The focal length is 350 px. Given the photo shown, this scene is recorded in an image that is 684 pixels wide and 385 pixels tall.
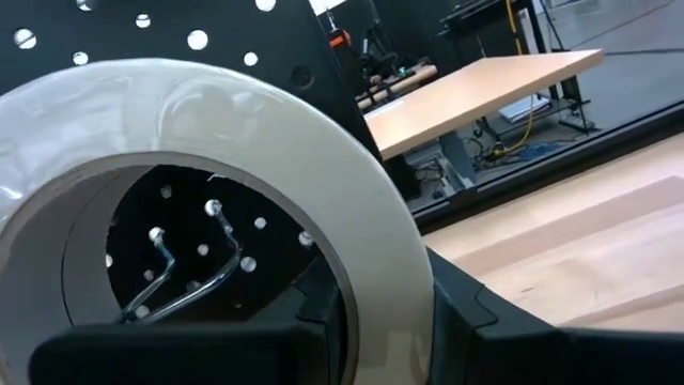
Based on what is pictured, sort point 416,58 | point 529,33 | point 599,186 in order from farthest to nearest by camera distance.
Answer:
point 416,58
point 529,33
point 599,186

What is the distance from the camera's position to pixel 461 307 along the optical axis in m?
0.07

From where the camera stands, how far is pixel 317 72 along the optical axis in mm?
114

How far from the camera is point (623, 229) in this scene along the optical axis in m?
0.22

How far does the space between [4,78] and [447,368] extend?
0.16 metres

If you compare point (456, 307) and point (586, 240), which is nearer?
point (456, 307)

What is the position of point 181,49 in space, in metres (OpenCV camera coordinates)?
(-0.053, -0.047, 0.111)

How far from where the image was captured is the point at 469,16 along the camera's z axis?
2.04 m

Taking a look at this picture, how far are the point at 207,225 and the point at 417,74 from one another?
1.87 m

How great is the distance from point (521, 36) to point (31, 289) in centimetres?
247.7

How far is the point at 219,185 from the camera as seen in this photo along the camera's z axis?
0.373 feet

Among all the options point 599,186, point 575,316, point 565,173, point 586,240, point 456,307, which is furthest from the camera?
point 565,173

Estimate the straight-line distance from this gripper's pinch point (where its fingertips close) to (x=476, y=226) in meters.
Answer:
0.22

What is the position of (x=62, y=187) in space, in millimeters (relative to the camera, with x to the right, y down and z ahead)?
(-61, -2, 74)

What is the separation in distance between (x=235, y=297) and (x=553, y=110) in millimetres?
2241

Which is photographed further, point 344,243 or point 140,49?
point 140,49

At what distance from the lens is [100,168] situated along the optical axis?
0.07m

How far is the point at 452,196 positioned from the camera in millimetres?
303

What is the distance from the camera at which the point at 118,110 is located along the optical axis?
7.0 centimetres

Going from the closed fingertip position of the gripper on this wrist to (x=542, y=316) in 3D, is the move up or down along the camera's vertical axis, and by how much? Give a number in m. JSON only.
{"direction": "down", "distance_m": 0.050}

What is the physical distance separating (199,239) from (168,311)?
2.7 cm

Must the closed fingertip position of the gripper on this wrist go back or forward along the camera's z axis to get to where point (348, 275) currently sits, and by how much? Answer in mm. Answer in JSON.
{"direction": "back", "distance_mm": 35}

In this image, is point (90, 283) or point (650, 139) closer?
point (90, 283)

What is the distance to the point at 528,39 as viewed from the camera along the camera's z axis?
2.06 metres

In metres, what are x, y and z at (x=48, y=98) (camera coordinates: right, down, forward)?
(-0.059, -0.019, 0.068)

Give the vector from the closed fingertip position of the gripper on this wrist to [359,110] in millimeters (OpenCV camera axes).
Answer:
(-5, -47, 9)
